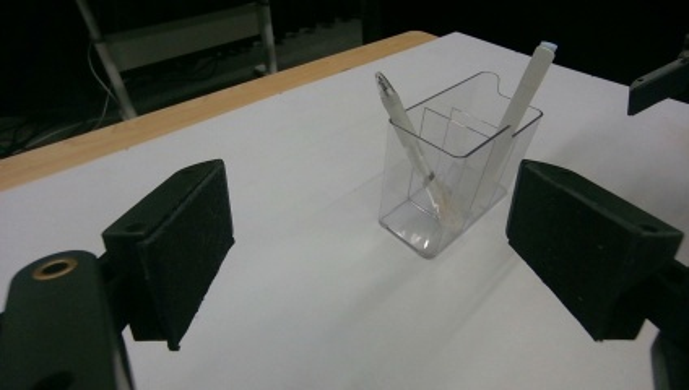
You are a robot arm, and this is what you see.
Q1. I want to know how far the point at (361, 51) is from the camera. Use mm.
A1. 653

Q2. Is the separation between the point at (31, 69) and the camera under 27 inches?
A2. Nope.

